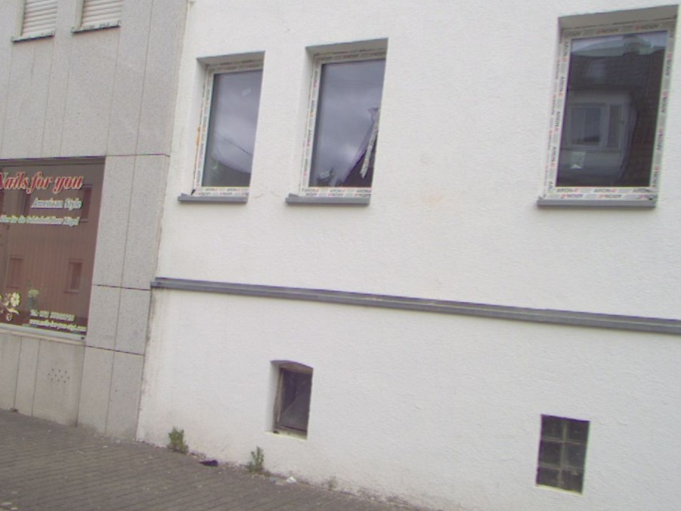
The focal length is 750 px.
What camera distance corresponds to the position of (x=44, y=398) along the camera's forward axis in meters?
7.78

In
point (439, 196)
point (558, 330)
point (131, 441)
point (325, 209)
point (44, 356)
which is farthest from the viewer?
point (44, 356)

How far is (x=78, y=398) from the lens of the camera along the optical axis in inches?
297

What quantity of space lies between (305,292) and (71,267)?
3.36 meters

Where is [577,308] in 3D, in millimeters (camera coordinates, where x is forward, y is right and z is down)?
(5687, 1722, 393)

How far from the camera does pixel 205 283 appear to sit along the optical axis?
279 inches

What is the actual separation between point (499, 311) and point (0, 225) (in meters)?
6.10

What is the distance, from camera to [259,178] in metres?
7.03

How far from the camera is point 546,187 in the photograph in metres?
5.95

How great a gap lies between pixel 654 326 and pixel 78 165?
597 centimetres

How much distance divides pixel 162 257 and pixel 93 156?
1.42 m

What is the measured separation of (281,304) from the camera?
6704 mm

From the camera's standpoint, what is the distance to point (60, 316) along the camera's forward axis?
26.9ft

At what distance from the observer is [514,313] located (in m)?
5.88

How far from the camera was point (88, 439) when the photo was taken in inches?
280

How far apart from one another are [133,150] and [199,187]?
2.59 feet

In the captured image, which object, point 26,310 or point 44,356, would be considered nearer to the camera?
point 44,356

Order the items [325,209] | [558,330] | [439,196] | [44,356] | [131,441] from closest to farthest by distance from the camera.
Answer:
[558,330] → [439,196] → [325,209] → [131,441] → [44,356]

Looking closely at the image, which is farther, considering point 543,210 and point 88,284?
point 88,284

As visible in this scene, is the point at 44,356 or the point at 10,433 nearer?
the point at 10,433

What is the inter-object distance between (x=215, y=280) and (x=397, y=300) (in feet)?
6.19

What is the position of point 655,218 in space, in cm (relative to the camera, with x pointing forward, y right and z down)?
(558, 220, -23)

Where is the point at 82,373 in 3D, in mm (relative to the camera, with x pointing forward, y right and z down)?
(7563, -2736, 1193)
